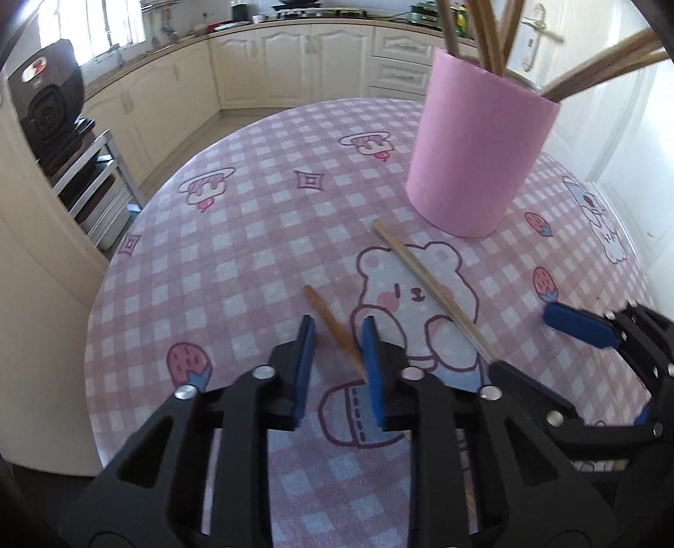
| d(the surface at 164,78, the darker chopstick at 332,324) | 181.0 centimeters |
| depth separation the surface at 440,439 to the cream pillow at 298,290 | cream pillow not visible |
